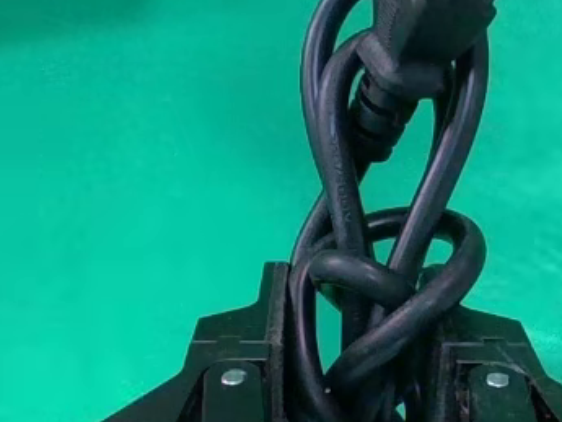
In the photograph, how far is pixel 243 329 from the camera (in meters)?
0.14

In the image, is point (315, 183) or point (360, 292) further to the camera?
point (315, 183)

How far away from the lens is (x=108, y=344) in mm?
312

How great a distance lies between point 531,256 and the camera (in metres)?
0.27

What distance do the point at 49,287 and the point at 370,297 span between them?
21.5 centimetres

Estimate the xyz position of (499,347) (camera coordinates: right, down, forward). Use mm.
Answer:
(42, 26, 131)

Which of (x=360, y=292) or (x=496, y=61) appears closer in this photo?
(x=360, y=292)

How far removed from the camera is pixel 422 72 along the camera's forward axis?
132 mm

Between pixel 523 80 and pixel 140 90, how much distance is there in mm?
152

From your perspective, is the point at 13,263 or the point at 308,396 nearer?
the point at 308,396

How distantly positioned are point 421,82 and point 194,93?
175 mm

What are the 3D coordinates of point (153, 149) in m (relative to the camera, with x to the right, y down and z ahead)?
(-0.052, -0.025, 0.301)

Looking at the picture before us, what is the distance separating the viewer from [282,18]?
11.24 inches

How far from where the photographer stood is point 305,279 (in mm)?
147

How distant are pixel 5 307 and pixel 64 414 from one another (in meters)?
0.06

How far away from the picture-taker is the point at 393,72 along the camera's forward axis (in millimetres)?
133

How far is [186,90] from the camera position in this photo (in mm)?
296

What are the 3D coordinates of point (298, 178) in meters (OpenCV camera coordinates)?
(0.007, -0.013, 0.288)

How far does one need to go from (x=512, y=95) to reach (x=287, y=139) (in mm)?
88

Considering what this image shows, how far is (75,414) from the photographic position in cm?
31.8

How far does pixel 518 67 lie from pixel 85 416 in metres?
0.23
